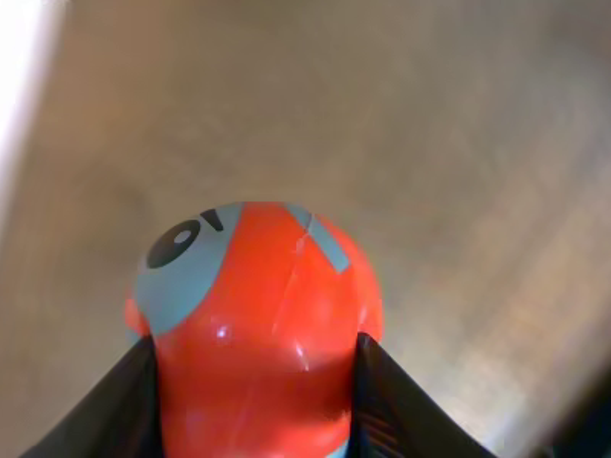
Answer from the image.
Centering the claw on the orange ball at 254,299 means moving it 0 millimetres to the left and 20 millimetres up.
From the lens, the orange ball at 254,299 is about 80 millimetres away.
